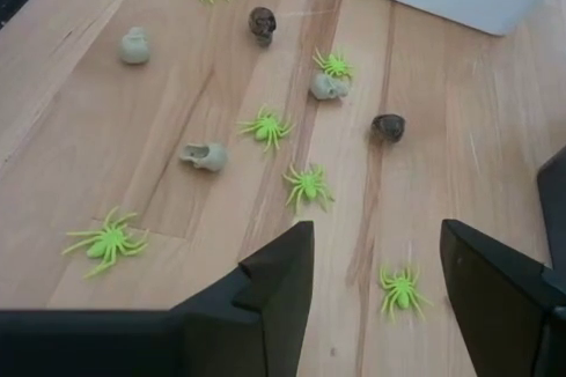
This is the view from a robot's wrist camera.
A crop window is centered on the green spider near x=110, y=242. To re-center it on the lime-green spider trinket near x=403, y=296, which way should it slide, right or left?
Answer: right
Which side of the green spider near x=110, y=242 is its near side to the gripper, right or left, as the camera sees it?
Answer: right
